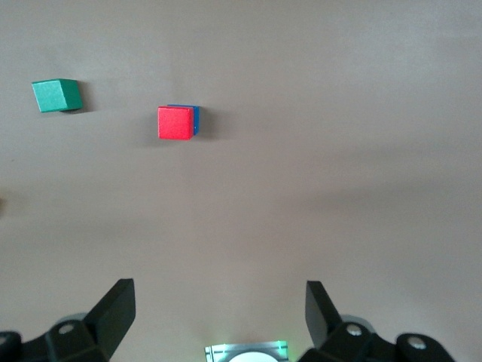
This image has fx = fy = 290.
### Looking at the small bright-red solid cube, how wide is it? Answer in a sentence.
In reality, the small bright-red solid cube is 5 cm wide.

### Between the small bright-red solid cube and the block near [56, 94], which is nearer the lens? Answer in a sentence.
In the comparison between the block near [56, 94] and the small bright-red solid cube, the closer to the camera is the small bright-red solid cube.

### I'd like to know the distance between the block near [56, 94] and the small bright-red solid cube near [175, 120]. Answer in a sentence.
The Euclidean distance from the block near [56, 94] to the small bright-red solid cube near [175, 120] measures 23 cm.

